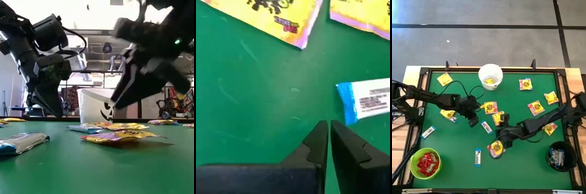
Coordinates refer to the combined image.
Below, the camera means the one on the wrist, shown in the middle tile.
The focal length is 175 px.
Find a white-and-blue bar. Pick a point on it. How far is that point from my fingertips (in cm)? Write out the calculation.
Where the fingertips would meet: at (331, 129), depth ≈ 11.0 cm
White-and-blue bar: at (381, 98), depth ≈ 14.8 cm
Ahead = object depth - fingertip depth = 14.8 - 11.0 = 3.8 cm
Right of the fingertips ≈ 4.7 cm
Down from the fingertips ≈ -2.0 cm
Total distance = √(ahead² + right² + down²) = √(3.8² + 4.7² + (-2.0)²) = 6.4 cm
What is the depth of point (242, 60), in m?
0.121
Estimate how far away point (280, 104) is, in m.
0.127
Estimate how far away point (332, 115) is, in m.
0.141
